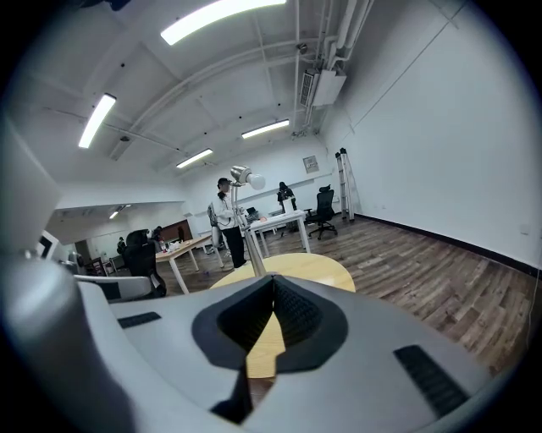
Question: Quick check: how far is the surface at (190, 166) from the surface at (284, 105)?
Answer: 4.03 meters

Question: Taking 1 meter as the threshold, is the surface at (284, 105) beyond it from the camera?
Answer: yes

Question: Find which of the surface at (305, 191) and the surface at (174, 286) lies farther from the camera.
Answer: the surface at (305, 191)

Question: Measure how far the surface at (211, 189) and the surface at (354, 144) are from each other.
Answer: 4.95 meters

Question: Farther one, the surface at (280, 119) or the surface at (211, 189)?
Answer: the surface at (211, 189)

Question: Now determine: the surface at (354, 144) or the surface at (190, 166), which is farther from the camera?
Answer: the surface at (190, 166)

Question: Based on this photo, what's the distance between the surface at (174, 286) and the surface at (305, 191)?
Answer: 4.55 meters

